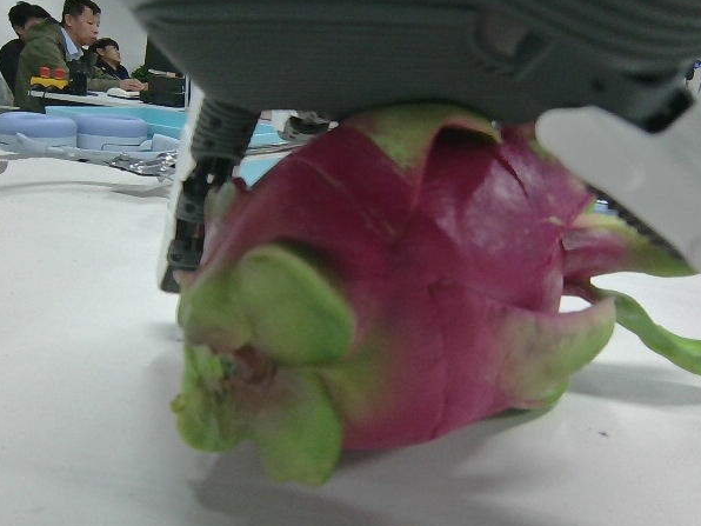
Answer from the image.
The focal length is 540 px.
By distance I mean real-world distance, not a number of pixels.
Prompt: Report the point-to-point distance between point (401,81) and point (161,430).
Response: roughly 13.1 cm

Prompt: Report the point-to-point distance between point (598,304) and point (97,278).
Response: roughly 23.2 cm

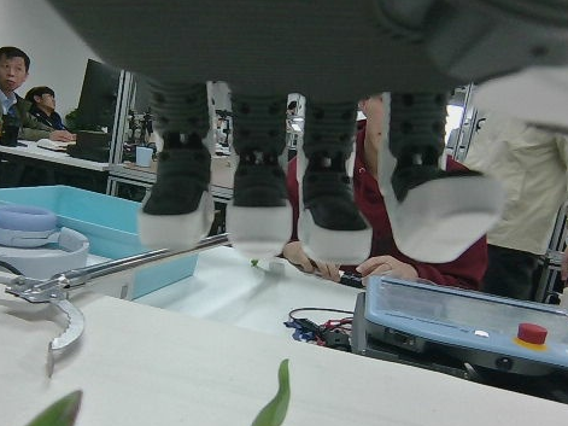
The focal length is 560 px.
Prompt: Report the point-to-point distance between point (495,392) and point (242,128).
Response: roughly 42.9 cm

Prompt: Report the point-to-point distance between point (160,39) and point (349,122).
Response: roughly 9.6 cm

